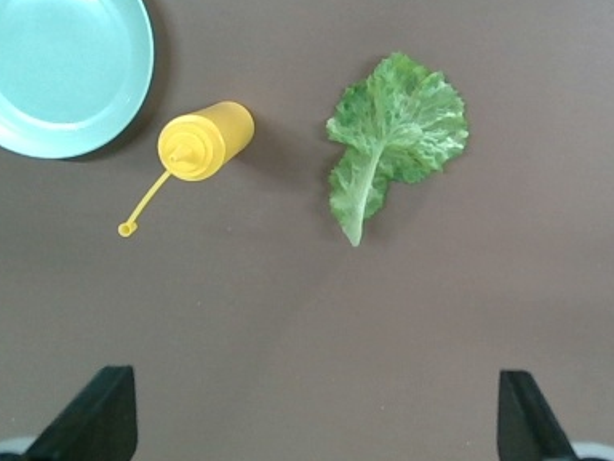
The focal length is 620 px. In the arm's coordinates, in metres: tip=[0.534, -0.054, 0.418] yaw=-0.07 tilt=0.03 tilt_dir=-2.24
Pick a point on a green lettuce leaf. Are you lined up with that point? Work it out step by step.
Green lettuce leaf: at (400, 120)
Going straight down, the gripper lands at: (356, 161)
Offset right in the image ~ 0.040 m
Offset up in the image ~ 0.036 m
Image right, in the arm's axes = (cos(yaw), sin(yaw)) = (cos(-0.07), sin(-0.07)) = (0.998, -0.070)
Image up, in the arm's axes = (-sin(yaw), cos(yaw)) = (0.070, 0.998)
Move = offset right * image right + offset up * image up = 0.040 * (0.998, -0.070) + 0.036 * (0.070, 0.998) = (0.042, 0.033) m
Target = tip + move = (0.534, -0.054) + (0.042, 0.033) = (0.576, -0.021) m
Length of the move = sqrt(0.042**2 + 0.033**2) = 0.053 m
Lined up (within 0.02 m)? 0.053 >= 0.02, so no
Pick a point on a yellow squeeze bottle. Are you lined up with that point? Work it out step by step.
Yellow squeeze bottle: at (197, 141)
Going straight down, the gripper lands at: (356, 161)
Offset right in the image ~ -0.108 m
Offset up in the image ~ 0.034 m
Image right, in the arm's axes = (cos(yaw), sin(yaw)) = (cos(-0.07), sin(-0.07)) = (0.998, -0.070)
Image up, in the arm's axes = (-sin(yaw), cos(yaw)) = (0.070, 0.998)
Move = offset right * image right + offset up * image up = -0.108 * (0.998, -0.070) + 0.034 * (0.070, 0.998) = (-0.105, 0.041) m
Target = tip + move = (0.534, -0.054) + (-0.105, 0.041) = (0.429, -0.013) m
Length of the move = sqrt((-0.105)**2 + 0.041**2) = 0.113 m
Lined up (within 0.02 m)? 0.113 >= 0.02, so no
